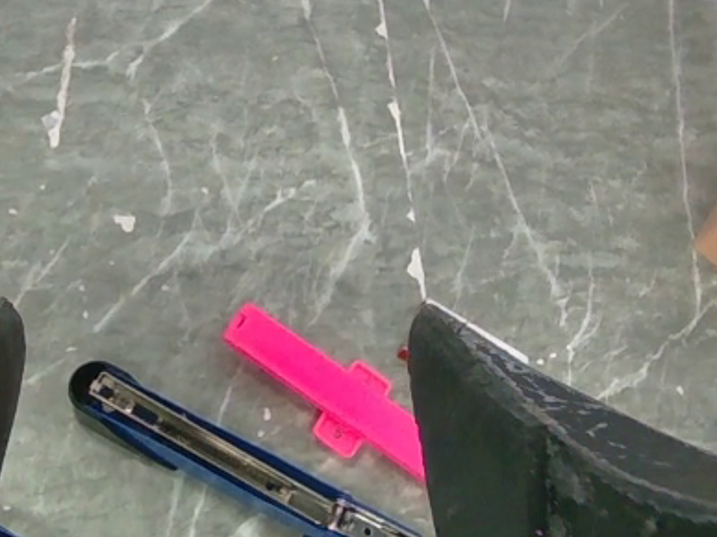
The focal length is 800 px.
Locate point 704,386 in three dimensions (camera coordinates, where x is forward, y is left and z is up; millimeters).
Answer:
(533, -212, -72)

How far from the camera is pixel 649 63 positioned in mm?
664

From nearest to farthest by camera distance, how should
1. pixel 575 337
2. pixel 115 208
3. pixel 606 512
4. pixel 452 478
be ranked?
pixel 606 512 → pixel 452 478 → pixel 115 208 → pixel 575 337

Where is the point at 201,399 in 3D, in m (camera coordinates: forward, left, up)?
(0.419, 0.084, -0.069)

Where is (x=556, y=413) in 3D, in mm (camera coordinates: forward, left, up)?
(97, -22, -17)

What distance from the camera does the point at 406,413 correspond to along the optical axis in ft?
1.434

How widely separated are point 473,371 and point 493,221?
43.5cm

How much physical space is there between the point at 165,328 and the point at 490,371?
1.121 ft

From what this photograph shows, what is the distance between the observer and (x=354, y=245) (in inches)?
19.49

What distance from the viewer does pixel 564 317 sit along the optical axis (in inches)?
20.56

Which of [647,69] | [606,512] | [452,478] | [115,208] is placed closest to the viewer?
[606,512]

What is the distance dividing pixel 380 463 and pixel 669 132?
0.360m

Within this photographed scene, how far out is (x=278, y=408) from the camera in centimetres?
43.2

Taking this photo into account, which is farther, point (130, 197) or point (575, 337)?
point (575, 337)

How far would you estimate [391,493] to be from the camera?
1.420 ft

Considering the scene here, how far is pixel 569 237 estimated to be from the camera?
1.816 ft

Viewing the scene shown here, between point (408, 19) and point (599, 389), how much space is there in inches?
11.59

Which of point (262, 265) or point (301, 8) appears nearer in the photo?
point (262, 265)

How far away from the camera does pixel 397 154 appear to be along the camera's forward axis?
1.763 feet

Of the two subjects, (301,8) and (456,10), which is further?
(456,10)

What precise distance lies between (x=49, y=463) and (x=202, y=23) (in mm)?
311

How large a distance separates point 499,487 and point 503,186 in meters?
0.468

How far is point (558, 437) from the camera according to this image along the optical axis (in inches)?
3.50
